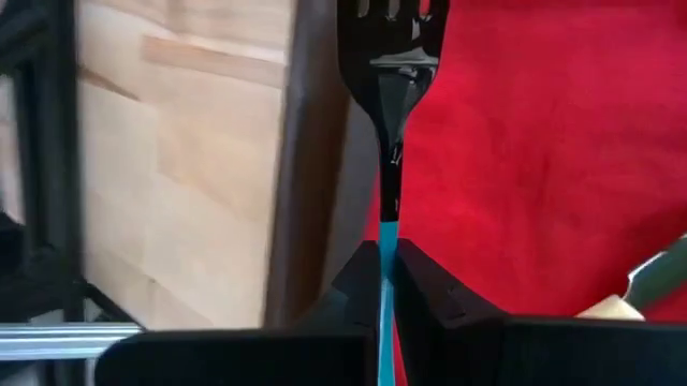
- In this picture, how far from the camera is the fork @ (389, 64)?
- roughly 89 mm
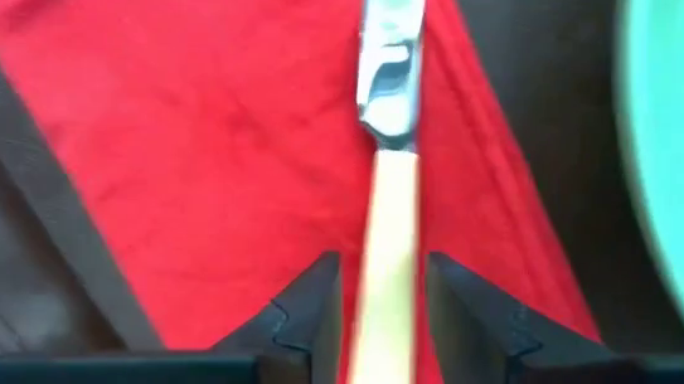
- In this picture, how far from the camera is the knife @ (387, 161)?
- roughly 110 mm
